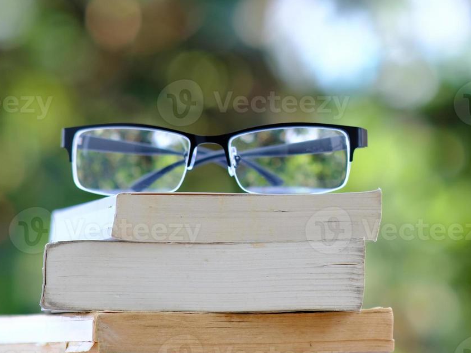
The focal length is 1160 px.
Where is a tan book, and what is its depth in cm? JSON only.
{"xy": [181, 334], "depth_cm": 48.0}
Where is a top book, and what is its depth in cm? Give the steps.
Pixel: (220, 218)
Endpoints: (53, 221), (380, 216)
Apparent size = √((380 − 53)² + (221 − 216)²) = 327 px
Actual size ≈ 13.8 cm
Distance from the camera = focal length × actual size ÷ apparent size = 1160 × 13.8 ÷ 327 = 49.0 cm
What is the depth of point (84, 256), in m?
0.485
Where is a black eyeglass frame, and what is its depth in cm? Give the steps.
Pixel: (219, 140)
Endpoints: (63, 135), (366, 135)
Apparent size = 366 − 63 = 303 px
Actual size ≈ 15.1 cm
Distance from the camera = focal length × actual size ÷ apparent size = 1160 × 15.1 ÷ 303 = 57.8 cm
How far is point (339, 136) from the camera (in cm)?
58.0
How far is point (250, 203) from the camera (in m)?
0.489
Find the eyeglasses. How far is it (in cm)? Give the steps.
Pixel: (239, 154)
Endpoints: (70, 157), (365, 145)
Apparent size = √((365 − 70)² + (157 − 145)²) = 295 px
Actual size ≈ 15.1 cm
Distance from the camera = focal length × actual size ÷ apparent size = 1160 × 15.1 ÷ 295 = 59.4 cm
